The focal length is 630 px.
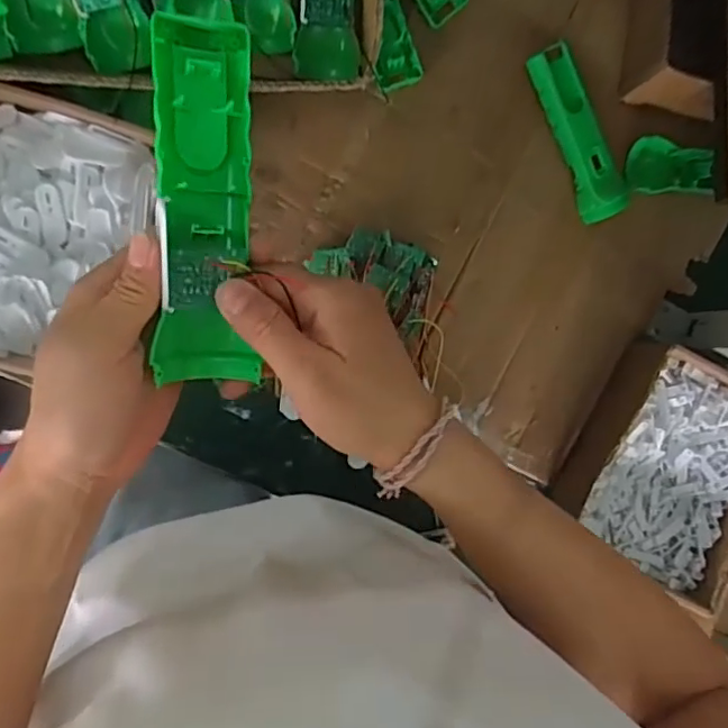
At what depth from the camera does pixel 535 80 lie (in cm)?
57.9

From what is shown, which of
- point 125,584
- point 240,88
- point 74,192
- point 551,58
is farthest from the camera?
point 551,58

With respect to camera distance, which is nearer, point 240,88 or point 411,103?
point 240,88

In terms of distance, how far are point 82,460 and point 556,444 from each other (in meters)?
0.475

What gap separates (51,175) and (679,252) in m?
0.579

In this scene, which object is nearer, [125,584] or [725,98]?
[125,584]

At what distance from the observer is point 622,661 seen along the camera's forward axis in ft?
1.013

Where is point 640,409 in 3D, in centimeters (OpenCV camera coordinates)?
(25.7, 4.2, 58.1)

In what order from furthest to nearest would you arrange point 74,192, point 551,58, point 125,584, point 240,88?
point 551,58, point 74,192, point 125,584, point 240,88

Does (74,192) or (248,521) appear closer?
(248,521)

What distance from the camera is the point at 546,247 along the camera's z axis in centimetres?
61.1

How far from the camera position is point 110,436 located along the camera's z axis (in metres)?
0.272

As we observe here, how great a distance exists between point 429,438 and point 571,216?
41.0 centimetres

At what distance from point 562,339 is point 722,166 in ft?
0.658

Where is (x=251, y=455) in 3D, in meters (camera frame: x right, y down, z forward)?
(-0.107, 0.087, 0.596)

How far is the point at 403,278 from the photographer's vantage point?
21.70 inches

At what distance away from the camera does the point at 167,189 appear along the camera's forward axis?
0.898 feet

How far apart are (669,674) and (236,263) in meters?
0.292

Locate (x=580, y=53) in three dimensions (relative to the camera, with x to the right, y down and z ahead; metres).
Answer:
(0.214, -0.307, 0.618)

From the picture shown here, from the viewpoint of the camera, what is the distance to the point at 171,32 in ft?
0.879

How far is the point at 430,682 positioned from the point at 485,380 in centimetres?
41.4

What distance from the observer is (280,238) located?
0.574m

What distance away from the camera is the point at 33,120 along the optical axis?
51.3 centimetres
